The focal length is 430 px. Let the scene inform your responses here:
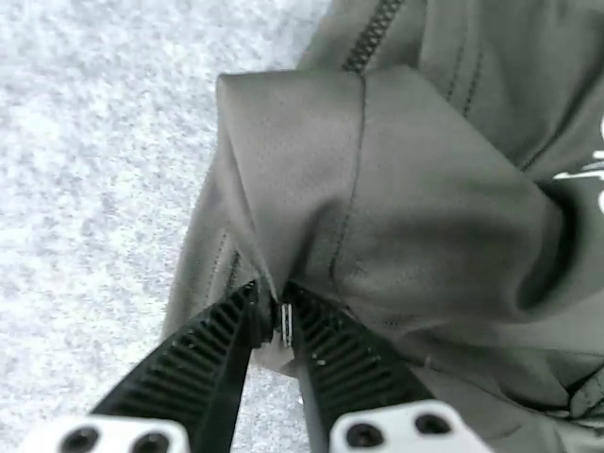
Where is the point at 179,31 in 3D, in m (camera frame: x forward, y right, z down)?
(0.128, -0.033, -0.056)

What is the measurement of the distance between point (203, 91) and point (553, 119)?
0.115 meters

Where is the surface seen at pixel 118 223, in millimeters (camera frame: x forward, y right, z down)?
(147, -58, 1)

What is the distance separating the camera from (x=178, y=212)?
5.75 inches

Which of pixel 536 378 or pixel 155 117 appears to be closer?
pixel 155 117

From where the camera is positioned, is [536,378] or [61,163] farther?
[536,378]

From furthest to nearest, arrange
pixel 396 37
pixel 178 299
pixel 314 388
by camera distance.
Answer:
pixel 178 299 > pixel 396 37 > pixel 314 388

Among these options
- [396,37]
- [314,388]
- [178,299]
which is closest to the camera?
[314,388]

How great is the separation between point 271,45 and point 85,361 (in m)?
0.134

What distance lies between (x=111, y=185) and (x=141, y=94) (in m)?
0.031

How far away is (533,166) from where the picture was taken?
0.145 meters

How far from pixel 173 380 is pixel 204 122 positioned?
8.1cm

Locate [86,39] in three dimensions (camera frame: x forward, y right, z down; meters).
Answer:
(0.128, -0.060, -0.054)

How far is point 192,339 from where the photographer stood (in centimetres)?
10.2

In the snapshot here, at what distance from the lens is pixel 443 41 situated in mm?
130

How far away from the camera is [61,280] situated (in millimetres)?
153

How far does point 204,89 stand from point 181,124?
0.013 m

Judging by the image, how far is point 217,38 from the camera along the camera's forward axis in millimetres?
129

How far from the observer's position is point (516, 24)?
0.132 metres

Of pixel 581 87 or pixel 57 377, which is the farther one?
pixel 57 377

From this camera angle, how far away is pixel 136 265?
15.2 centimetres

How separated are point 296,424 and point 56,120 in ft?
0.479

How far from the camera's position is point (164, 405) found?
81 mm
